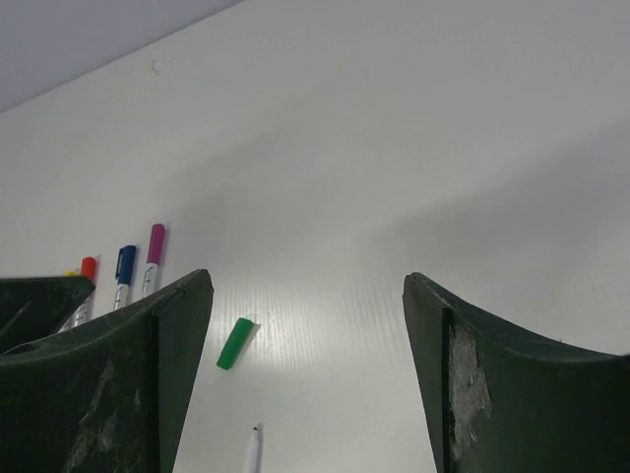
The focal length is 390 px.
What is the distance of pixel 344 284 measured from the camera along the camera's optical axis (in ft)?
0.985

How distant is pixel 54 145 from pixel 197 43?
24.2 cm

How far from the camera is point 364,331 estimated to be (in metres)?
0.280

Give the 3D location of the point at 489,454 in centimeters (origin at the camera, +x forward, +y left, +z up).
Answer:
(7.7, -3.4, -4.4)

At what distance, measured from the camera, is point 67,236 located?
439 mm

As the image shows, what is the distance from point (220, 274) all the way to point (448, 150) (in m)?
0.223

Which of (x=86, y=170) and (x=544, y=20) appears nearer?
(x=544, y=20)

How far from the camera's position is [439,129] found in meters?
0.328

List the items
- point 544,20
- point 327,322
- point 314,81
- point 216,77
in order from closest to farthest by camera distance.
point 327,322, point 544,20, point 314,81, point 216,77

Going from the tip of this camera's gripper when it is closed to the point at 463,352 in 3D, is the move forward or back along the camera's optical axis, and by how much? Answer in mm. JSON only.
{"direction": "back", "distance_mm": 63}

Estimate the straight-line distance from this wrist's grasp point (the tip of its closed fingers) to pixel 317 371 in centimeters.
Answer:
15.4

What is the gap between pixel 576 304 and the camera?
242 mm

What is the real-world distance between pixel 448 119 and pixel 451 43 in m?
0.089

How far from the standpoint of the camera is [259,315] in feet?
1.030

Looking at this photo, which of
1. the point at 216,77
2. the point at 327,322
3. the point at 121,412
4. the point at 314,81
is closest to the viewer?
the point at 121,412

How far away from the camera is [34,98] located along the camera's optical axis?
604 mm

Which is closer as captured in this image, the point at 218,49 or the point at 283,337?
the point at 283,337

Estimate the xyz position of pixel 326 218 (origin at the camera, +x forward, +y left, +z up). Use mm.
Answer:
(330, -3, 13)

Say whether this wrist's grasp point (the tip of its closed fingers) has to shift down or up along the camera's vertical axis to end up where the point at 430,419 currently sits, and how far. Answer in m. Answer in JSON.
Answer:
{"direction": "down", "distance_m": 0.038}

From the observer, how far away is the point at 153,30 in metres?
0.535

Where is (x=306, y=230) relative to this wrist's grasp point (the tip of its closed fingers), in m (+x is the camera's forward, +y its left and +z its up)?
(0.183, 0.010, 0.020)

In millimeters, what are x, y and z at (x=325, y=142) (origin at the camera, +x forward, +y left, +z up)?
(365, -3, 86)

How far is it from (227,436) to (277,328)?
8.4 centimetres

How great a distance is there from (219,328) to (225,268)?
5.3 centimetres

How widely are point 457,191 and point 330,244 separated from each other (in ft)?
0.355

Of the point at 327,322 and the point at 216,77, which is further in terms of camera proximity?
the point at 216,77

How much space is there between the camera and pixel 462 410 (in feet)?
0.289
